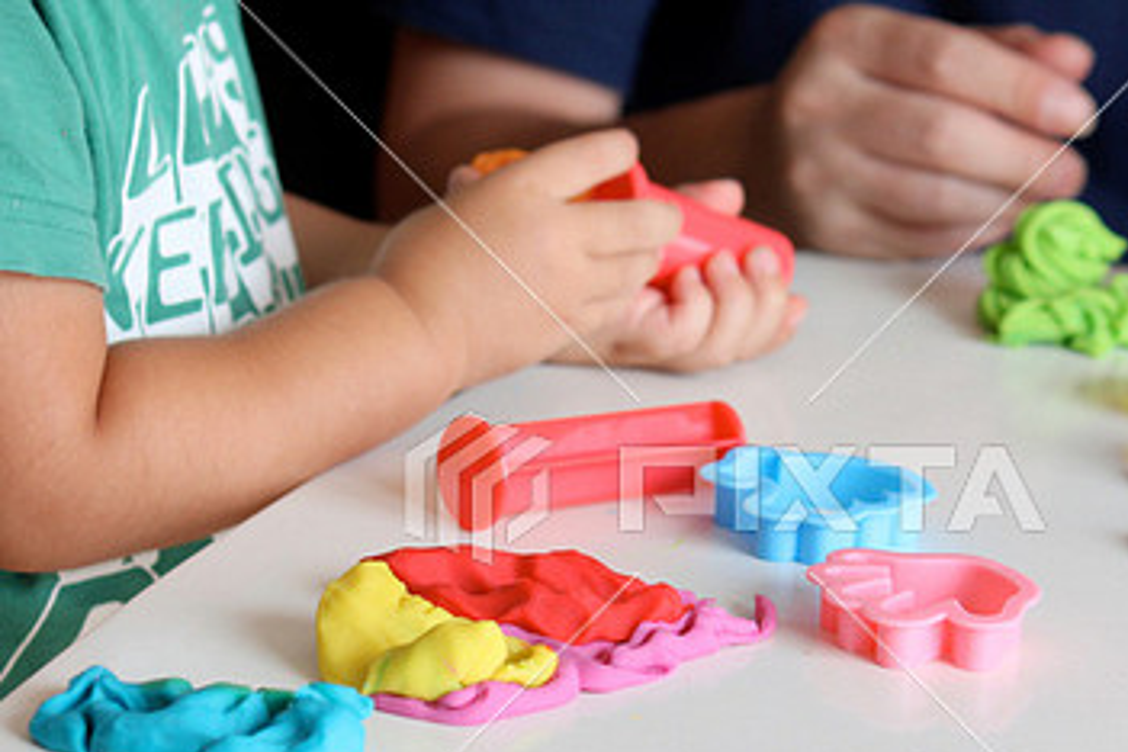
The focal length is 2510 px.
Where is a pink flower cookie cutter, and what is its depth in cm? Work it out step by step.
Pixel: (923, 608)
Edge pixels: (821, 599), (1023, 618)
Size in the image = √((1023 − 821)² + (618 − 599)²) = 203 px
True size ≈ 5.7 cm
Depth = focal length × true size ÷ size in the image = 2510 × 5.7 ÷ 203 = 70.5 cm
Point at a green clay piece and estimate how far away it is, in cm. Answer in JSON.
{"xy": [1081, 290], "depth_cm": 100.6}
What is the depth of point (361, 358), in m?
0.85
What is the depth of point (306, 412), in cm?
82.2
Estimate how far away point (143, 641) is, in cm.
69.3
